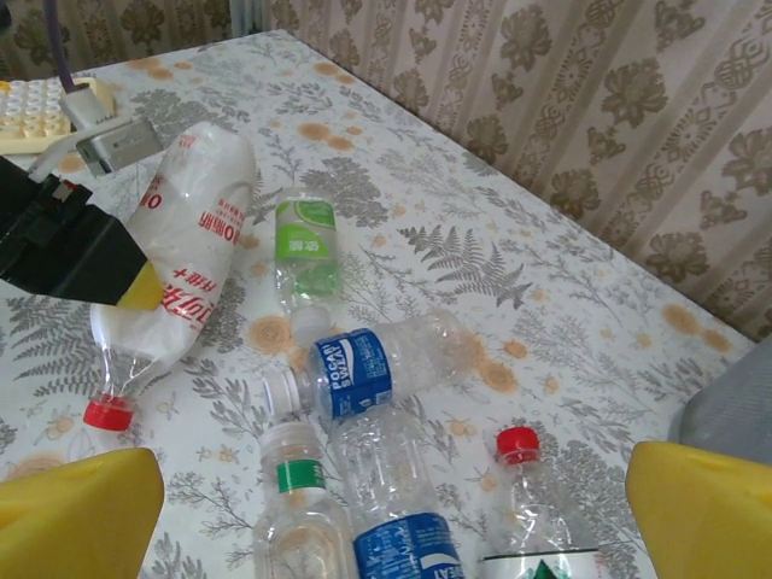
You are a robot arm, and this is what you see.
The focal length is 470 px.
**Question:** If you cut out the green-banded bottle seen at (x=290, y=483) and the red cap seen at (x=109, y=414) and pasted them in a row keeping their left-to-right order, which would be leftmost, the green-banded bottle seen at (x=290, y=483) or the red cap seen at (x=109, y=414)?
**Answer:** The red cap.

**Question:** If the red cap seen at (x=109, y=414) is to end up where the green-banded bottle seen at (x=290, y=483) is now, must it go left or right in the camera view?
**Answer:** Right.

